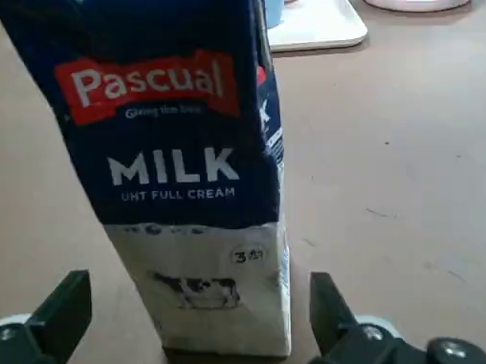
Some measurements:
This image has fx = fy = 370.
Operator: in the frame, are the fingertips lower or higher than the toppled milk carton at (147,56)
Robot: Lower.
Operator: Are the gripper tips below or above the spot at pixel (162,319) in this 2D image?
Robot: Above.
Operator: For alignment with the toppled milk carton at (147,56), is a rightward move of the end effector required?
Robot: Nope.
